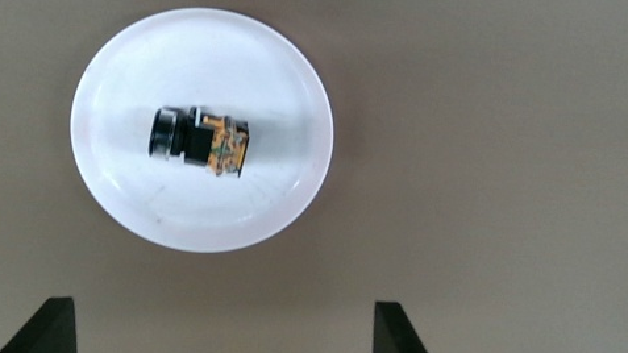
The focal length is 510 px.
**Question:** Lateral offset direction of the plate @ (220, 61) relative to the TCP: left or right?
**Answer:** Left

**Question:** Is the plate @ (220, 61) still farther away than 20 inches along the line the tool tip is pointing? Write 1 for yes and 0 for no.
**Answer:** 0

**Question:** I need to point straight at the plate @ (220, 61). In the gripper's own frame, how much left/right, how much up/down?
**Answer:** Left: 0.7 inches, up: 3.3 inches

